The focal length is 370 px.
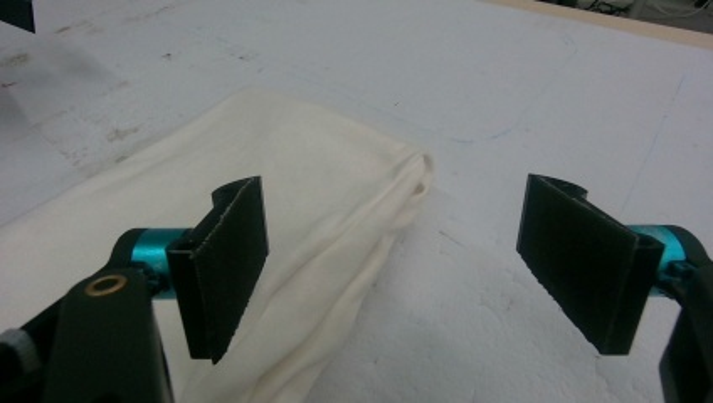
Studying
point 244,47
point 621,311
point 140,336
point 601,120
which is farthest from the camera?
point 244,47

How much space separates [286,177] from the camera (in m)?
0.208

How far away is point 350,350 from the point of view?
0.484 ft

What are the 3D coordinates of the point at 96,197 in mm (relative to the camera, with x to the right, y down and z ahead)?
(-151, -2, 212)

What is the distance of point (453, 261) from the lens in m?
0.171

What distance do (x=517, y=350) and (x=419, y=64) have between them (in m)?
0.221

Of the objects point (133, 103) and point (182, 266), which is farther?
point (133, 103)

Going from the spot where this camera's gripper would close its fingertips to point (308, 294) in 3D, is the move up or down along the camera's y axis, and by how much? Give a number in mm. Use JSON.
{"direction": "down", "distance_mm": 34}

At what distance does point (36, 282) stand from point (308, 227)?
13.4 cm

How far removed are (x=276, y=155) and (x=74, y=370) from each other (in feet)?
0.585

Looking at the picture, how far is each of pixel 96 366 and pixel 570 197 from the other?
96 mm

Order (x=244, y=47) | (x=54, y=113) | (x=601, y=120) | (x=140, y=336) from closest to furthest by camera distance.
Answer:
(x=140, y=336)
(x=601, y=120)
(x=54, y=113)
(x=244, y=47)

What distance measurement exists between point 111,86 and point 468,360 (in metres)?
0.337

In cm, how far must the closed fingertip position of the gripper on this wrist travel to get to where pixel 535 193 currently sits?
4.3

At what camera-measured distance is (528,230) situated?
0.102m

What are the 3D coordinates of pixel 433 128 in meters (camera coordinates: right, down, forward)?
(0.050, -0.047, 0.235)

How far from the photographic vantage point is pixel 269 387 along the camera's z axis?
0.442ft

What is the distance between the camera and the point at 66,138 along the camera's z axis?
25.9 centimetres

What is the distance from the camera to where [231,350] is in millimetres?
144

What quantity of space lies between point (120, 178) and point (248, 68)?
0.460 feet

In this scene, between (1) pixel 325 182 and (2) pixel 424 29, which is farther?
(2) pixel 424 29

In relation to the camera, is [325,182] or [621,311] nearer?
[621,311]

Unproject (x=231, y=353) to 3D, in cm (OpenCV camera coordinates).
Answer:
(-4.9, 6.0, 14.3)

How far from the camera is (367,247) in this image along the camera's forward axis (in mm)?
169

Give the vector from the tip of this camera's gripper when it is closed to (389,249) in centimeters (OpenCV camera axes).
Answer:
(0.7, 1.7, 6.2)

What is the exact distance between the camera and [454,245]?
17.7 cm

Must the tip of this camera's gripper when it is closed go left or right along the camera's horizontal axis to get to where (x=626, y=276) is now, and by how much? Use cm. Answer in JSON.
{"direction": "right", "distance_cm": 4.4}
